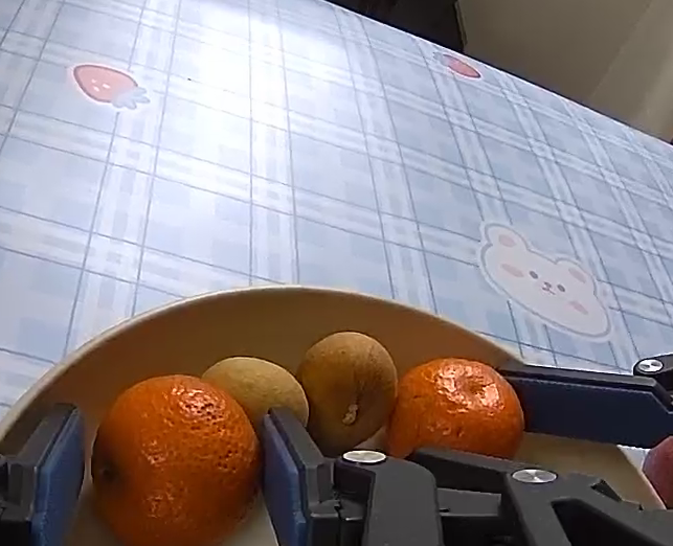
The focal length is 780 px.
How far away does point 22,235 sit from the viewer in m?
0.212

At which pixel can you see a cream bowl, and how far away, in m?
[287, 302], 0.201 m

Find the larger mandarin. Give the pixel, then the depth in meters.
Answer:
[176, 467], 0.142 meters

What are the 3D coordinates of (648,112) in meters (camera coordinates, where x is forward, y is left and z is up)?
(0.910, -0.397, 0.191)

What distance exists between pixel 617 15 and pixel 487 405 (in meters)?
1.192

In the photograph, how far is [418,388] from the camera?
19.8 centimetres

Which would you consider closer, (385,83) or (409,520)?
(409,520)

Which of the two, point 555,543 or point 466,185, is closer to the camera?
point 555,543

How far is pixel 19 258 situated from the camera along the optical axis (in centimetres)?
20.5

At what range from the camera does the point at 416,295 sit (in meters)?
0.270

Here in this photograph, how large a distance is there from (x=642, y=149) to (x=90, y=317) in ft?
1.275

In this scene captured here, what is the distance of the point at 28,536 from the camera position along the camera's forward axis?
0.306 feet

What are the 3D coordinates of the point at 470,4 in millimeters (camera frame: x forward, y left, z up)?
(1269, -242, 449)

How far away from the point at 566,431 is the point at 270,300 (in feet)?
0.289

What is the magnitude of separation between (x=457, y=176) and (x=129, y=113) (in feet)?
0.477

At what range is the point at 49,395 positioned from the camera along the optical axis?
6.01 inches

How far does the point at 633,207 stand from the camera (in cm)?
40.2

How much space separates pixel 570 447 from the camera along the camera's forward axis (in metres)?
0.215

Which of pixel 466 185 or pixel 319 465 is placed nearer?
pixel 319 465
